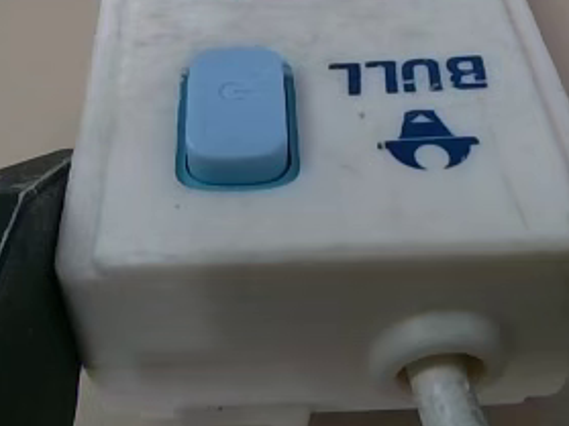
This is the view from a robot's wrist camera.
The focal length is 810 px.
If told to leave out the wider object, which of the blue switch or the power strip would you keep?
the blue switch
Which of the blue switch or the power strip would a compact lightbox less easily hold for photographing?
the power strip
